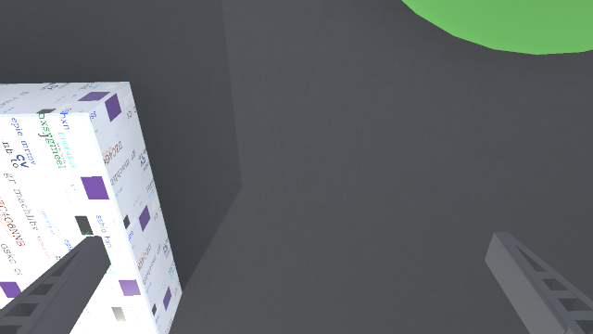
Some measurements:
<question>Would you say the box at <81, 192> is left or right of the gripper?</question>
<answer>Left.</answer>
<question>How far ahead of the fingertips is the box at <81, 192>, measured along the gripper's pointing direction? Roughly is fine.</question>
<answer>4 cm.</answer>
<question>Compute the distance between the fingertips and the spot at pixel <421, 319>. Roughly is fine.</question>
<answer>16 cm.</answer>
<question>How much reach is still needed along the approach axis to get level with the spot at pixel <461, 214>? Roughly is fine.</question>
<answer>7 cm.</answer>
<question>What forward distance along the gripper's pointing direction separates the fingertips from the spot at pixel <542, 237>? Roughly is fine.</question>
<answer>7 cm.</answer>
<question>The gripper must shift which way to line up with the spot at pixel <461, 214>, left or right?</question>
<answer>Right.</answer>
